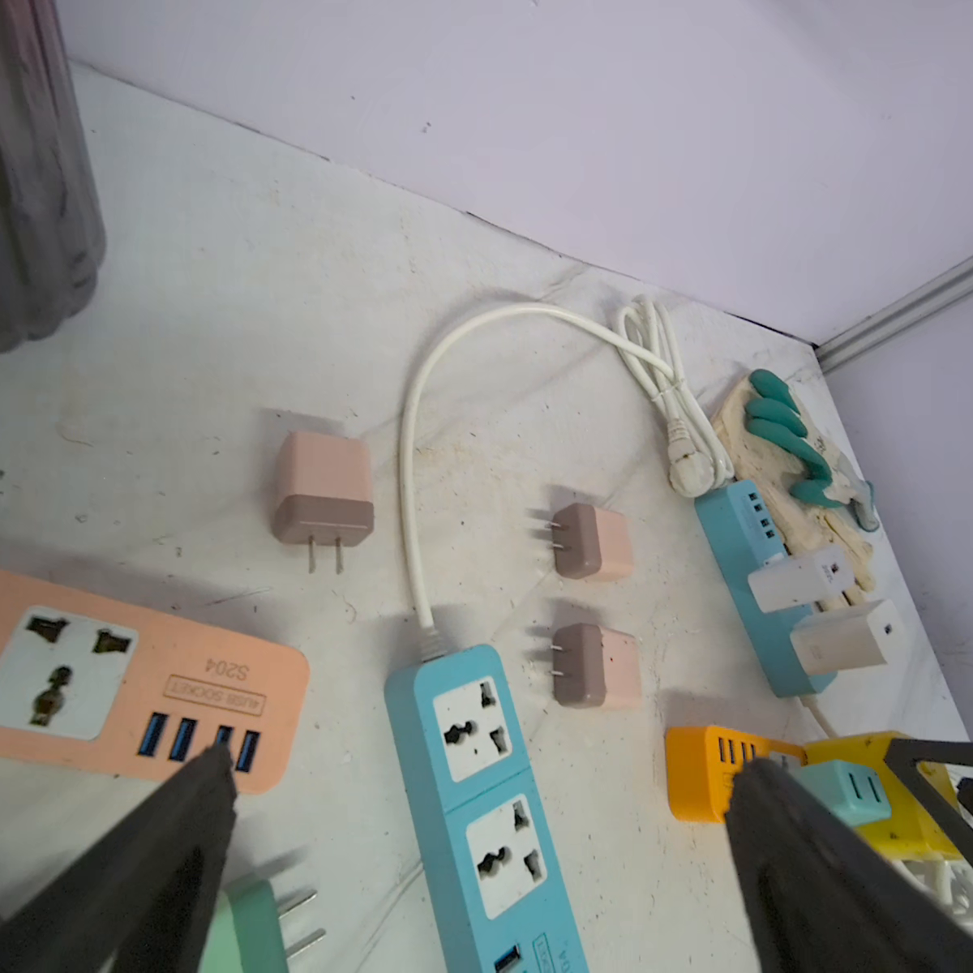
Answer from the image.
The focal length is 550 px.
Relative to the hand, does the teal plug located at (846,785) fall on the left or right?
right
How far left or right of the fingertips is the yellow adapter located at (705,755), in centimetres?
13 centimetres right
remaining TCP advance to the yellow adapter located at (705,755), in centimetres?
16 centimetres
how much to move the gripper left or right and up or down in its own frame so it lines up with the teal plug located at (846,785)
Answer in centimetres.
20 centimetres right and 20 centimetres down
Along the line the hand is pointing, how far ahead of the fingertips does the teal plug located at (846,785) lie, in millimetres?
140 millimetres
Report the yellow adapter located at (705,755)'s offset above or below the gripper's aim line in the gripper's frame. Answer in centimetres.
19 centimetres down
